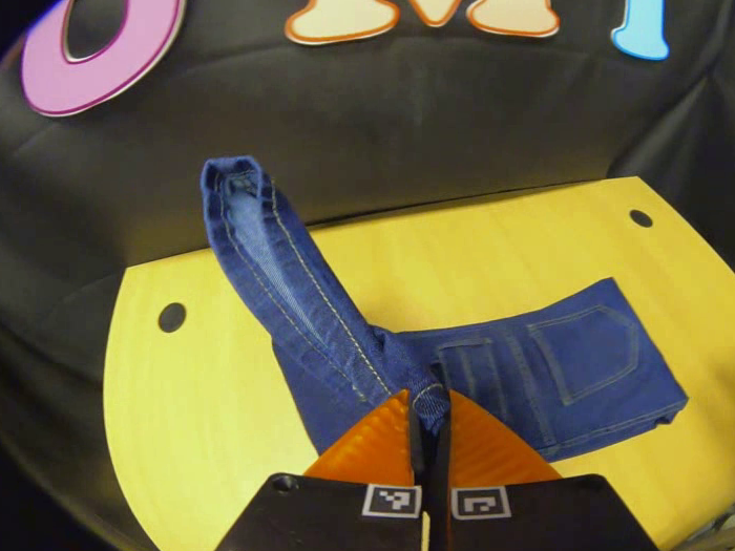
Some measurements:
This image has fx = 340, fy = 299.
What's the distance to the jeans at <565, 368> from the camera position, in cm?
Around 28.9 centimeters.
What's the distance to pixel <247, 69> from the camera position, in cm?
Around 27.8 centimeters.
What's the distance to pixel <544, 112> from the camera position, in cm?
Around 38.6 centimeters.
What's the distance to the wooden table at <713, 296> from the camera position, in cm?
Around 33.4 centimeters.
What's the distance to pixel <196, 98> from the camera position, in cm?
Around 28.9 centimeters.
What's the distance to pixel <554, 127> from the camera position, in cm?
Around 41.3 centimeters.
